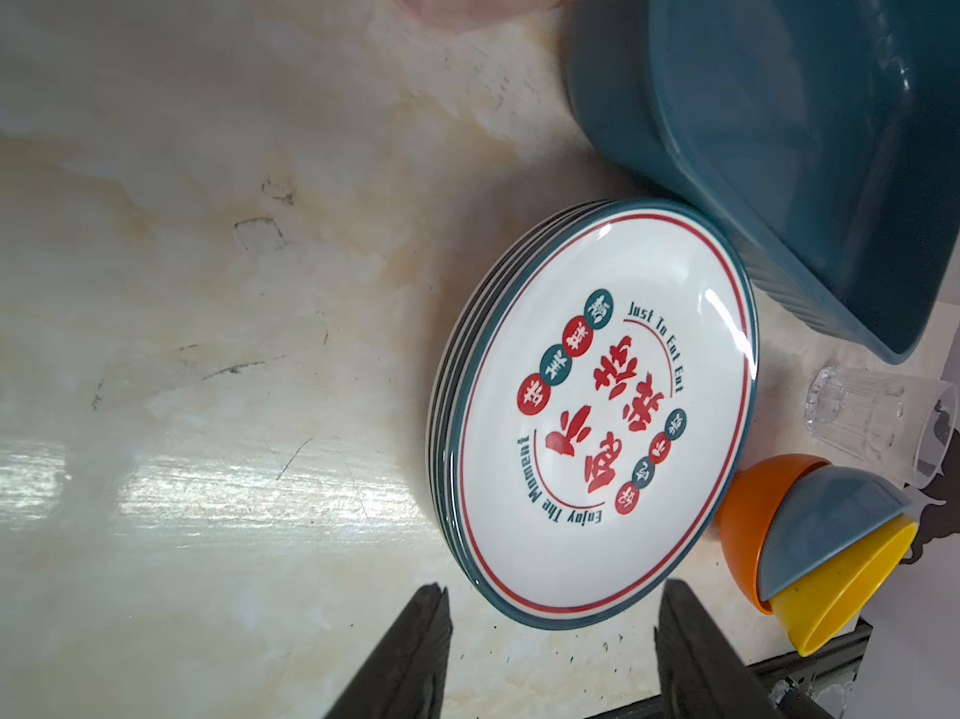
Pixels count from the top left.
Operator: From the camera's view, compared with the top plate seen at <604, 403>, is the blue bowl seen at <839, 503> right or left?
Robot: right
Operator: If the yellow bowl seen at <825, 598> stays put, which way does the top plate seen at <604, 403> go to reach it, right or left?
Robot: right
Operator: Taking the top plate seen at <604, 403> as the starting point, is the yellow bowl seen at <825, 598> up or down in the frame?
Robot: down
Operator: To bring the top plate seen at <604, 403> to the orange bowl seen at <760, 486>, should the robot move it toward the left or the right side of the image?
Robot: right
